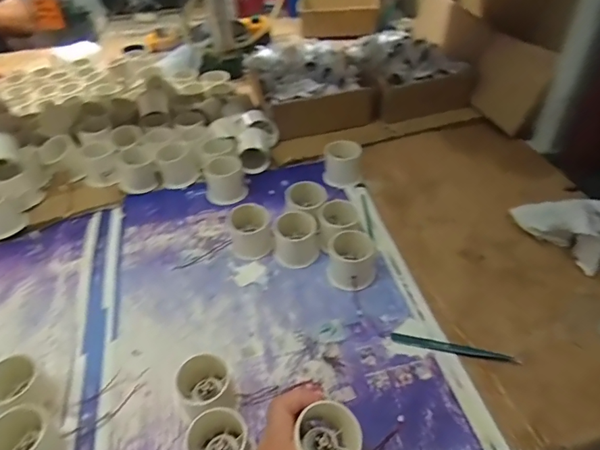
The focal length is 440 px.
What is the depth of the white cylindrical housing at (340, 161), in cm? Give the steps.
Endpoints: (342, 140), (342, 188)
Actual size ≈ 7.3 cm
Apparent size = 188 − 140 = 48 px
Distance = focal length × actual size ÷ apparent size = 440 × 7.3 ÷ 48 = 66.9 cm
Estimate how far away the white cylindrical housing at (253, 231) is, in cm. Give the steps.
Endpoints: (250, 203), (250, 260)
Actual size ≈ 7.3 cm
Apparent size = 260 − 203 = 57 px
Distance = focal length × actual size ÷ apparent size = 440 × 7.3 ÷ 57 = 56.4 cm
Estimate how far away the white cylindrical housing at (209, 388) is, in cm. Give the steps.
Endpoints: (194, 355), (213, 407)
Actual size ≈ 5.4 cm
Apparent size = √((213 − 194)² + (407 − 355)²) = 55 px
Distance = focal length × actual size ÷ apparent size = 440 × 5.4 ÷ 55 = 43.2 cm
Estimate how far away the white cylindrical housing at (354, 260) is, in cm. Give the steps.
Endpoints: (351, 230), (351, 291)
Actual size ≈ 7.3 cm
Apparent size = 291 − 230 = 61 px
Distance = focal length × actual size ÷ apparent size = 440 × 7.3 ÷ 61 = 52.7 cm
